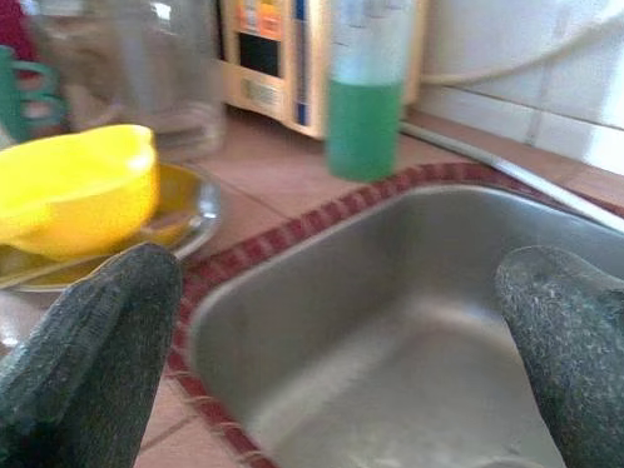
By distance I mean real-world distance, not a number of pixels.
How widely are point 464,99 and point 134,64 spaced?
12.46 inches

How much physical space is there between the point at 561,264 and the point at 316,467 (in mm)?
335

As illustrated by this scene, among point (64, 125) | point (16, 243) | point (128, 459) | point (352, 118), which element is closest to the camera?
point (128, 459)

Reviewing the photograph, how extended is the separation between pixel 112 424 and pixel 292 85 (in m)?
0.394

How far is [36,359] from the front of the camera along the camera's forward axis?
60mm

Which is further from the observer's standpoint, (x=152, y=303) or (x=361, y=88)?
(x=361, y=88)

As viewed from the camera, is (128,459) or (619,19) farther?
(619,19)

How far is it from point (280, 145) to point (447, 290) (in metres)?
0.206

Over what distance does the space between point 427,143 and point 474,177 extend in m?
0.068

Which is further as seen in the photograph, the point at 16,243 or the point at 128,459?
the point at 16,243

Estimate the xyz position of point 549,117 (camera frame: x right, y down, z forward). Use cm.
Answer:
(21.5, -10.6, 45.7)

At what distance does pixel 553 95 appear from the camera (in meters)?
0.449

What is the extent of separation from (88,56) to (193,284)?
0.827 feet

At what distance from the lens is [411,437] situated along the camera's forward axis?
1.282 feet

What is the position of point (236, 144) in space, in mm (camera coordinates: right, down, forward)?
(-72, -85, 477)

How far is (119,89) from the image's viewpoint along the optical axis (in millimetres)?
442

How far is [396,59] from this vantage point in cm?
36.6

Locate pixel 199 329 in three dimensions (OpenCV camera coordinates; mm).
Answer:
(-65, 56, 291)

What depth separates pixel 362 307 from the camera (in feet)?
1.446

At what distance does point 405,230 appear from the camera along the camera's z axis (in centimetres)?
43.8

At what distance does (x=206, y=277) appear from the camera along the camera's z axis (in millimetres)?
309

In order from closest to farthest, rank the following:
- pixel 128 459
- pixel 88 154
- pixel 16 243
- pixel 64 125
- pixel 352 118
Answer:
pixel 128 459 < pixel 16 243 < pixel 88 154 < pixel 352 118 < pixel 64 125

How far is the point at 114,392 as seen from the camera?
0.069 metres
